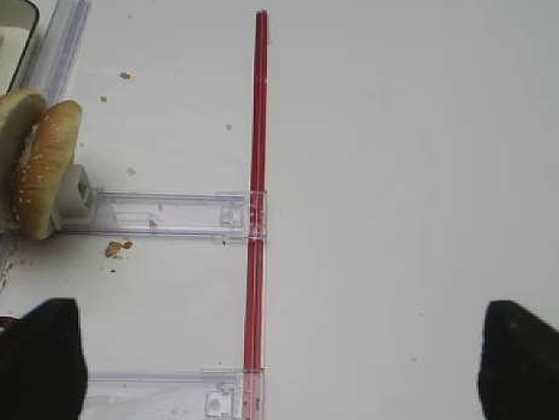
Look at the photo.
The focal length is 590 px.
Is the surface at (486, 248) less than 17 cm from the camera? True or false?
false

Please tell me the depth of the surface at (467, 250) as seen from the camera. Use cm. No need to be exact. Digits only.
41

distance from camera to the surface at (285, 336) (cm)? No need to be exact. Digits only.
37

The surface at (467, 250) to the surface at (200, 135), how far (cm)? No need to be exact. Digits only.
22

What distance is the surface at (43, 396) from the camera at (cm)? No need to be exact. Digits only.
10

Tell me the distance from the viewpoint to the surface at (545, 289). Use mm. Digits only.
395

